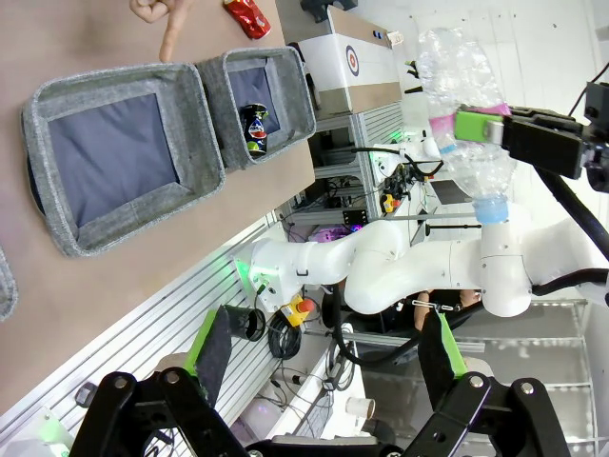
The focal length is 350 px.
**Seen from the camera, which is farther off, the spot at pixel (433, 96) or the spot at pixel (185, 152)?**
the spot at pixel (185, 152)

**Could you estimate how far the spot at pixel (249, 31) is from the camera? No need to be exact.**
70 cm

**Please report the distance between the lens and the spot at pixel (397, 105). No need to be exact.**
241 cm

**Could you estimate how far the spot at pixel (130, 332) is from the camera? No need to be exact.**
63 cm

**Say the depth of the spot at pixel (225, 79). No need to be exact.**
55 cm

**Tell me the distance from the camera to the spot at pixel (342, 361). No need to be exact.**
116 cm

